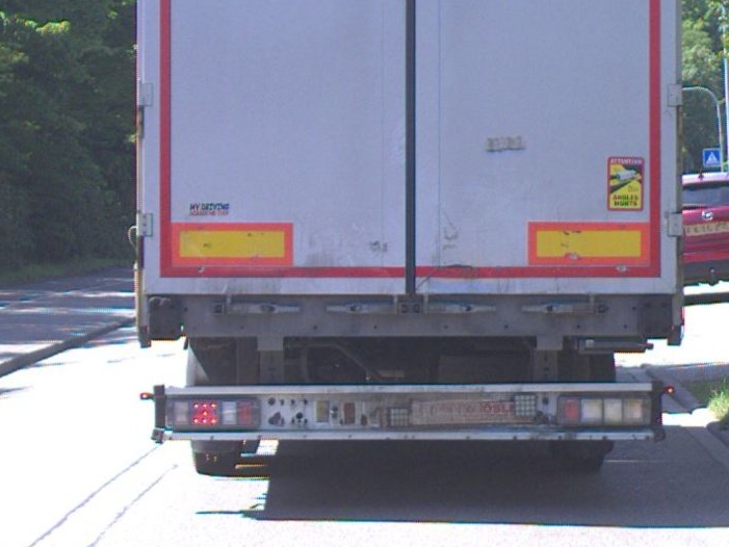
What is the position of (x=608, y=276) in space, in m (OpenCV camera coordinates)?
(1.10, 0.01, 16.09)

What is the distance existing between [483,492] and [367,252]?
2313 millimetres

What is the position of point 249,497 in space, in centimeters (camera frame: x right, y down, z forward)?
(-55, 106, 1695)

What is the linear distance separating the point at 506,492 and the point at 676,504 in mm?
1085

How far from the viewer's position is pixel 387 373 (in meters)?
18.8

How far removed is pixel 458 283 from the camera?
16.2 metres

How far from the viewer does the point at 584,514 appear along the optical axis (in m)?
16.6

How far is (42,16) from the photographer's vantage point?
67469 mm

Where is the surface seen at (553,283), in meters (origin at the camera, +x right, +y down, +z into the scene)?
(0.86, 0.05, 16.16)

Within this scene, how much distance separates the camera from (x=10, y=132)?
77328mm

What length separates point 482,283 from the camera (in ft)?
53.0

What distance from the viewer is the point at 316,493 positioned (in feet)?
58.9

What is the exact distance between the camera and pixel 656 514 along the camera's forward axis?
16.6m

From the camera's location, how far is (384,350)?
19591mm
